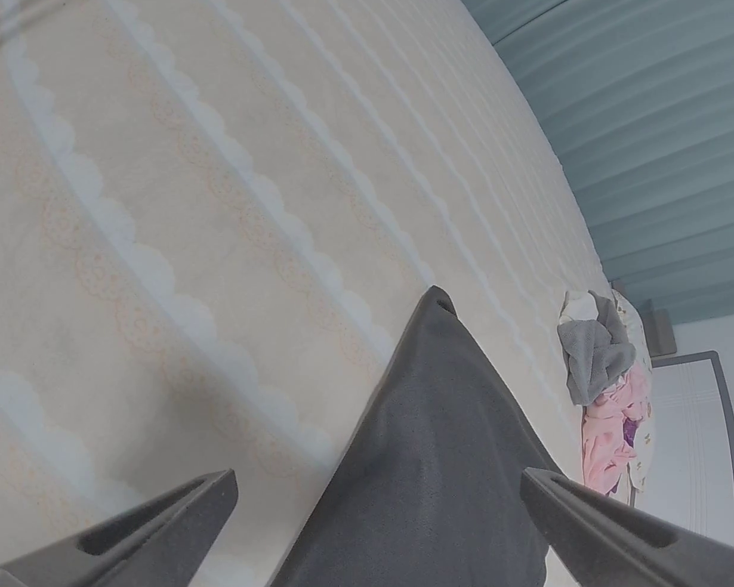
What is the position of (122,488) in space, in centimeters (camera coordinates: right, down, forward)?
(-9.6, 7.2, 8.7)

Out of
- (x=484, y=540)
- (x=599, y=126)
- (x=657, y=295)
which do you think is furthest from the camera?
(x=657, y=295)

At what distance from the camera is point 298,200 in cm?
18.4

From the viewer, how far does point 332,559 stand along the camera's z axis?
11.9 cm

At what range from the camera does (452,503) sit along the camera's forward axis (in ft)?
0.588

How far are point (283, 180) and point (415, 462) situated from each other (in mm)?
188

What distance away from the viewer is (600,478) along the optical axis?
0.421 m

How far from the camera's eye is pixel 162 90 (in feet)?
0.463

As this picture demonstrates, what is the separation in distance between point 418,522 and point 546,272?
44.4 cm

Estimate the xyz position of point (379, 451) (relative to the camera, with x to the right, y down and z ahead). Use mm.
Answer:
(6, 89, 160)

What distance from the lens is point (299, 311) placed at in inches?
6.45

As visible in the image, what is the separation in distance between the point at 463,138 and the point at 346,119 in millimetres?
214

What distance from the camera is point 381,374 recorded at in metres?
0.189

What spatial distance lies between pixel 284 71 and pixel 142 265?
18.0 centimetres

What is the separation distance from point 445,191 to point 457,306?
0.403 feet

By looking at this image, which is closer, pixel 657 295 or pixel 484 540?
pixel 484 540

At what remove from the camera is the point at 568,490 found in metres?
0.064

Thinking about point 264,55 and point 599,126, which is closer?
point 264,55

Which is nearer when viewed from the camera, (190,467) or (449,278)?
(190,467)

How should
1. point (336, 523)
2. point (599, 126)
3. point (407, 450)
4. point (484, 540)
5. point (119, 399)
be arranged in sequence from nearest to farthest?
point (119, 399) < point (336, 523) < point (407, 450) < point (484, 540) < point (599, 126)

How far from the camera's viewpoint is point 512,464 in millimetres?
235

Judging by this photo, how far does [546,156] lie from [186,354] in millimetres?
1042

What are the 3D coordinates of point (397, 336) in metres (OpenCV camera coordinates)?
(0.021, 0.029, 0.206)
